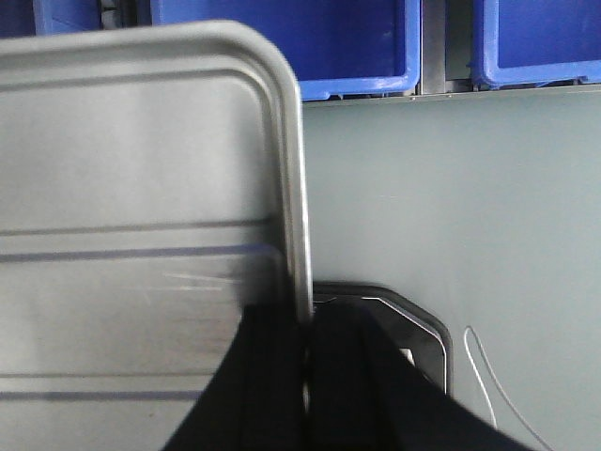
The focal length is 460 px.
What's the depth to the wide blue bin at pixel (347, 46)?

0.863 m

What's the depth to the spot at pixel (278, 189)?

0.130 m

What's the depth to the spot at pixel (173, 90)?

0.118 m

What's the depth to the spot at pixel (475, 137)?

0.899 m

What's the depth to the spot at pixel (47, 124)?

0.123 m

